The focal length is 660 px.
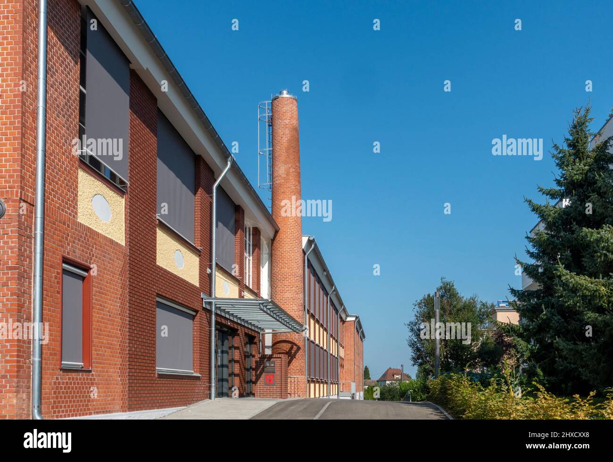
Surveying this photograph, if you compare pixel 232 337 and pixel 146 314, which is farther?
pixel 232 337

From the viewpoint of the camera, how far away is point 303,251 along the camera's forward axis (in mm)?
34250

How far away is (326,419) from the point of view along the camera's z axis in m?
14.8

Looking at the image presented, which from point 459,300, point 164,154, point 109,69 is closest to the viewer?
point 109,69

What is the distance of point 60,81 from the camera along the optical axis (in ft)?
36.4

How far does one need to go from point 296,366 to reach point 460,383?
14.1m

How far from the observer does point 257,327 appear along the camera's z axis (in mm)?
27812

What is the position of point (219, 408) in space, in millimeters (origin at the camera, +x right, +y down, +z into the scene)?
(-2196, 4494, 16859)

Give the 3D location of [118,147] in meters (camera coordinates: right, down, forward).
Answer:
(-3.84, -1.71, 13.58)

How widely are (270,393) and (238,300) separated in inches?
405

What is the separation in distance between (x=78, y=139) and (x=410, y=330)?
48685mm

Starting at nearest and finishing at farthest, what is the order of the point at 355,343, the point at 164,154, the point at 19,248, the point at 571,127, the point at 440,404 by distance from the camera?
the point at 19,248
the point at 164,154
the point at 440,404
the point at 571,127
the point at 355,343

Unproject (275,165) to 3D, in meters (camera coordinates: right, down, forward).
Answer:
(-1.52, -3.16, 32.12)

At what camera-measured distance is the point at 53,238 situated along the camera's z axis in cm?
1069

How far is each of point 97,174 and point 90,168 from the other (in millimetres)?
338

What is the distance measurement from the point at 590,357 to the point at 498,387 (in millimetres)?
5492

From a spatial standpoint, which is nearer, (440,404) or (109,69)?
(109,69)

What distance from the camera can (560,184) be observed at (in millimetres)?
25469

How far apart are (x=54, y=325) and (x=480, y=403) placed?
818 cm

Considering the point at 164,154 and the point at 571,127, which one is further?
the point at 571,127

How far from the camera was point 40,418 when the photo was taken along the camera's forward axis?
31.6 ft

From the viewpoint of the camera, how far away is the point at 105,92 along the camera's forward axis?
42.6 ft

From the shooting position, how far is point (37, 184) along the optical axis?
10.2 m
